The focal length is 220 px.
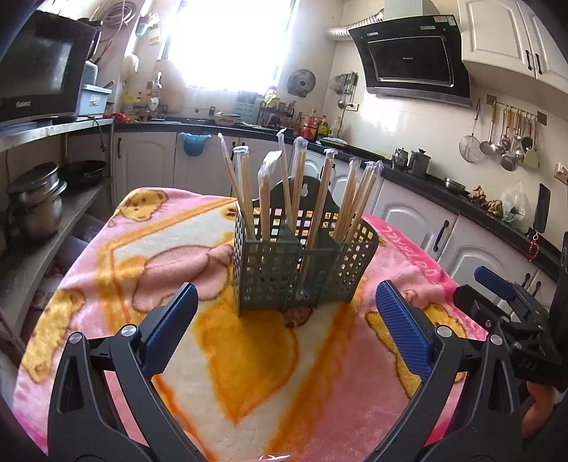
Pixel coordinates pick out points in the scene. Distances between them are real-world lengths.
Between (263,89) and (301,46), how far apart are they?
642 millimetres

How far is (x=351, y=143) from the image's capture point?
69.37 inches

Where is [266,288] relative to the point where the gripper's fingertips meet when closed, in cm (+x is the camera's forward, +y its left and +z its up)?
(12.2, 2.0, -3.9)

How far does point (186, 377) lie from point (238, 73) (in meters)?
2.153

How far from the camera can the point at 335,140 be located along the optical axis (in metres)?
1.556

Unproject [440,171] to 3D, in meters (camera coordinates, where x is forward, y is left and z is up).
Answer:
(1.095, -0.992, 0.346)

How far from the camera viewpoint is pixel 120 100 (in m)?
1.123

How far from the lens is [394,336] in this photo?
3.29 inches

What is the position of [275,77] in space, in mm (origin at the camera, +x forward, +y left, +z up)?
(1772, 76, 1442)

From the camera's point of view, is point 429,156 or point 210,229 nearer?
point 210,229

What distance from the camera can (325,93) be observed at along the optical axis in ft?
6.460

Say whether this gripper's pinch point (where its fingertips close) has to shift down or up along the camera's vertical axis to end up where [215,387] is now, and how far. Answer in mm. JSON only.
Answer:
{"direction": "down", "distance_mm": 118}

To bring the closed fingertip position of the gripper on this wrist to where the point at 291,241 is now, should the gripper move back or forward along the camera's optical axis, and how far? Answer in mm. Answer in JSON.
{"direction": "forward", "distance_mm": 101}

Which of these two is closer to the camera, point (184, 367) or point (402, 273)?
point (184, 367)

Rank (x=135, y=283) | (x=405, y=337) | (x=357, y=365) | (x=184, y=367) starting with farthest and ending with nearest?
(x=135, y=283)
(x=357, y=365)
(x=184, y=367)
(x=405, y=337)

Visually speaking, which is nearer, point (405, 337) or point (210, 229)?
point (405, 337)

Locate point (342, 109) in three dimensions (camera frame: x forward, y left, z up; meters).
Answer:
(1.800, -0.553, 1.093)

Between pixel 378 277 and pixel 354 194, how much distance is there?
7.16 inches

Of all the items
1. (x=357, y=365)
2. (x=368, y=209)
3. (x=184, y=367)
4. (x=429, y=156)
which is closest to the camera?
(x=184, y=367)

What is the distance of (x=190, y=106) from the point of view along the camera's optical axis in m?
1.545

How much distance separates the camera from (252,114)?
5.904 ft

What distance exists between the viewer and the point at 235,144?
1.352 m

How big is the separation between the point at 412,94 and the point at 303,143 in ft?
4.807

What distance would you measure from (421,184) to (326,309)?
70.5 cm

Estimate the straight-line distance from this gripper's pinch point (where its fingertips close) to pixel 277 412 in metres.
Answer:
0.138

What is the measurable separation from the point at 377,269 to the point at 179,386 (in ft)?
1.324

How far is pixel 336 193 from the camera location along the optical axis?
1201mm
